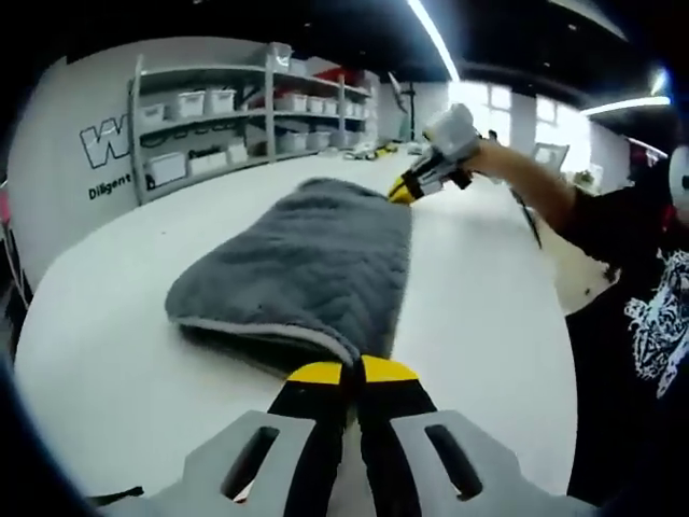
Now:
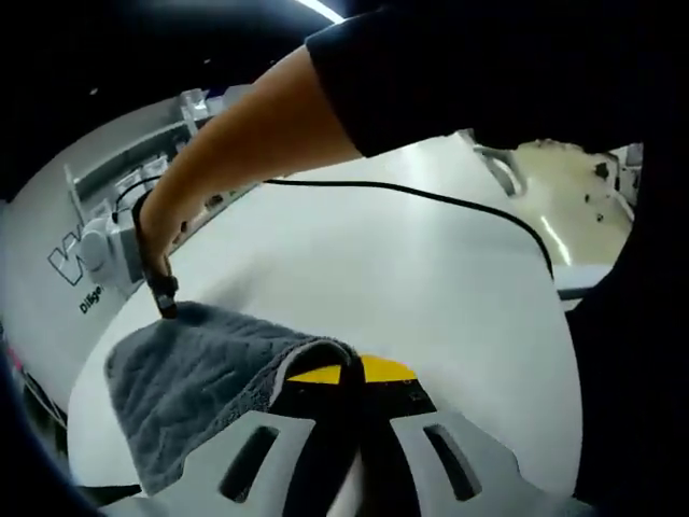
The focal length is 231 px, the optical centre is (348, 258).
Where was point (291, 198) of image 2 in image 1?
[361, 177]
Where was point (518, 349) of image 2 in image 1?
[534, 299]
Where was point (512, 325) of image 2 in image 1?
[531, 289]
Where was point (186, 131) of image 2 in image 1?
[262, 79]
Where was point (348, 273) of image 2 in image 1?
[432, 236]
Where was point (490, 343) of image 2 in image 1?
[520, 291]
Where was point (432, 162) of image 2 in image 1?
[486, 199]
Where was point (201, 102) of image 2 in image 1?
[285, 59]
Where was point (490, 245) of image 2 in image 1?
[521, 255]
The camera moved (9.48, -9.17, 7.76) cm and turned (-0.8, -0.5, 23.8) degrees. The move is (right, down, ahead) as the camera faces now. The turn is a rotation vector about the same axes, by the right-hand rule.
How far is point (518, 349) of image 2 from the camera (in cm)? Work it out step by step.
In image 1: (534, 299)
Lens distortion: too large to triangulate
Estimated depth ≈ 9.6 cm
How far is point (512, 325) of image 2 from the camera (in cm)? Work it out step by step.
In image 1: (531, 289)
Lens distortion: too large to triangulate
Estimated depth ≈ 10.8 cm
